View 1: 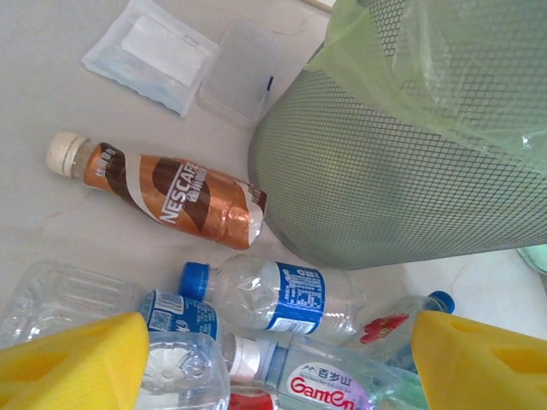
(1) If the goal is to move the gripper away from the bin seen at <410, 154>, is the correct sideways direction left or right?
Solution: left
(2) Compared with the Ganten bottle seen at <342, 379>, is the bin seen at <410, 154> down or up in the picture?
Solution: up
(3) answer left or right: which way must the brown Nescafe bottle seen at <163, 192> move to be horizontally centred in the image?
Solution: right
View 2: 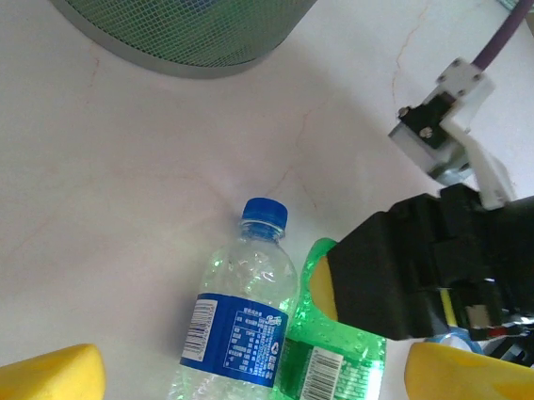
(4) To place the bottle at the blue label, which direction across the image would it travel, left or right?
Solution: left
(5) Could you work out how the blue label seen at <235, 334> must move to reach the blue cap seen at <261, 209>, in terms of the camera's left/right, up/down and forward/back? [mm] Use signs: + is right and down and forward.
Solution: 15, -68, 45
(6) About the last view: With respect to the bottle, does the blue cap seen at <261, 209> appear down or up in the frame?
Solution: up
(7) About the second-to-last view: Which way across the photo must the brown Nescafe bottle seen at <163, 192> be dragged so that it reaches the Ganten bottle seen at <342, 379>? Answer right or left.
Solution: right
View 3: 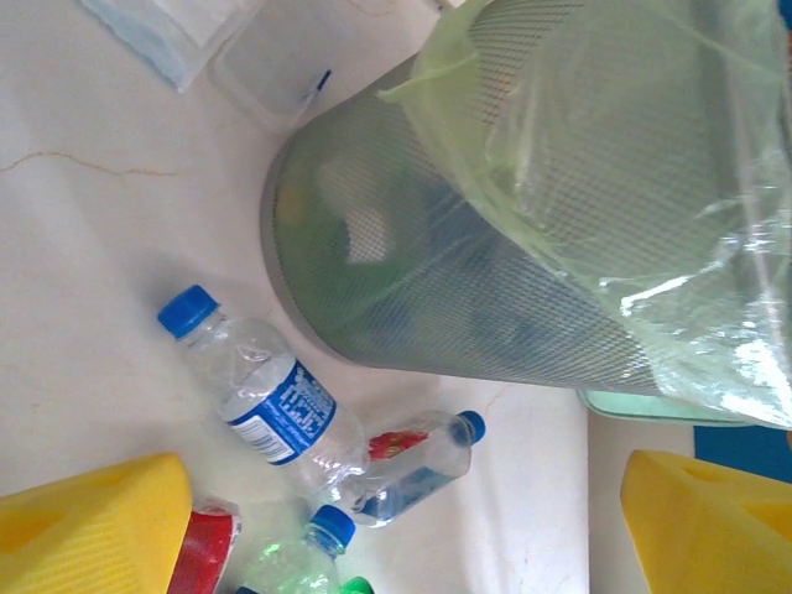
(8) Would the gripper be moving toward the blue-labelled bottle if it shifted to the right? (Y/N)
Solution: N.
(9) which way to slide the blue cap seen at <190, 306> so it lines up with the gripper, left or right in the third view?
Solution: right
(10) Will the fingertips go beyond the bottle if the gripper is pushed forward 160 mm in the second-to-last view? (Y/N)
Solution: Y.
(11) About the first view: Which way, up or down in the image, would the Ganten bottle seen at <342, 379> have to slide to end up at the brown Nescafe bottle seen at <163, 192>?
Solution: up
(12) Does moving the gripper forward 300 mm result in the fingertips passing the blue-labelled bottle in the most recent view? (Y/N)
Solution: Y.
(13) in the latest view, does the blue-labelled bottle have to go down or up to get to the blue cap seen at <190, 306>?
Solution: up
